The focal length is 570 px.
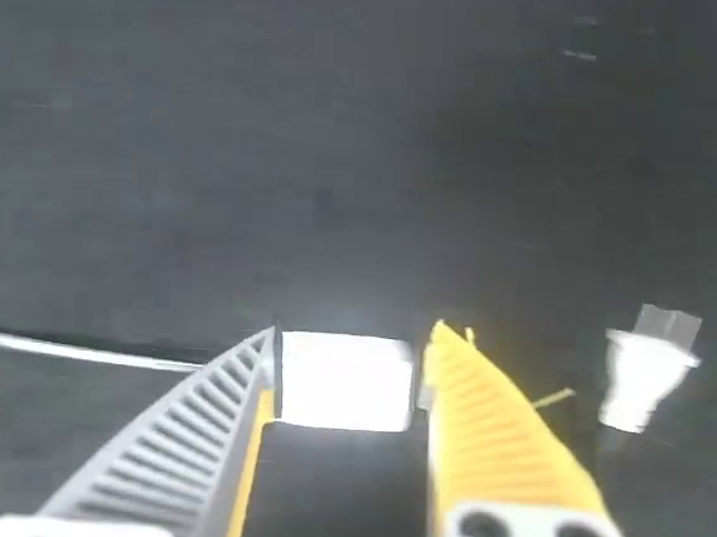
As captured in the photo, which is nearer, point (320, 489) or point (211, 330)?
point (211, 330)

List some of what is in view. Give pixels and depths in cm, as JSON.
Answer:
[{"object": "white socket block", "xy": [342, 380], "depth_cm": 20.6}]

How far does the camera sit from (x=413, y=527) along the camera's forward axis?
0.252 meters

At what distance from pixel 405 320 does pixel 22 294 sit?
0.445 ft

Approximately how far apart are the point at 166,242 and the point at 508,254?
12.1cm

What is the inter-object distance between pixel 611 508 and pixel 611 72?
18.5 cm

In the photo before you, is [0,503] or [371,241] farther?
[0,503]

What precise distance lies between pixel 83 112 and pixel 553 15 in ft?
0.494

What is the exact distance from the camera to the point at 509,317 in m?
0.219

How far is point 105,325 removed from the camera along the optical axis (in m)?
0.203

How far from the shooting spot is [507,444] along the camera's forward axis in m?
0.091

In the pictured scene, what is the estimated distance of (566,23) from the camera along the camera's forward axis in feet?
0.603

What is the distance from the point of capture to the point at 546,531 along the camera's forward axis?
0.072 metres

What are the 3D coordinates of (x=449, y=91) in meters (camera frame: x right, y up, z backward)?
(0.029, 0.058, -0.187)

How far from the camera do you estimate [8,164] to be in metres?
0.179

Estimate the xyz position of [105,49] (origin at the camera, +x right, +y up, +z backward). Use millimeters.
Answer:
(-77, 66, -171)

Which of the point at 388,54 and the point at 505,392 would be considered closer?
the point at 505,392

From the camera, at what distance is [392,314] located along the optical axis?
8.42 inches
